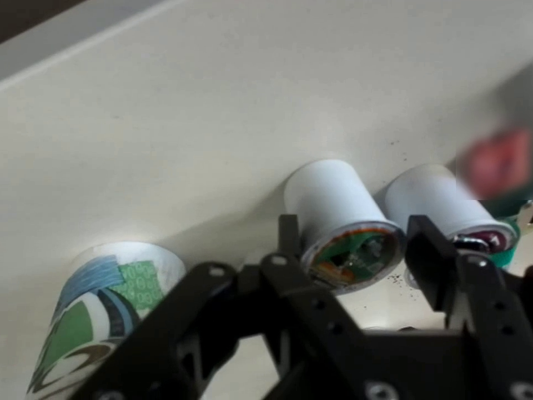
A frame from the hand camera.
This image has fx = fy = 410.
Need depth of pixel <48, 55> from the camera. 13.4 cm
If I drew a straight line from the central small white container at pixel <328, 191> to the blurred red scrap at pixel <496, 160>, how long would it be? 8.9 cm
Estimate the distance from the camera to the central small white container at pixel <328, 191>. 16.4 cm
Who's farther from the camera here, the counter at pixel <185, 133> or the blurred red scrap at pixel <496, 160>? the blurred red scrap
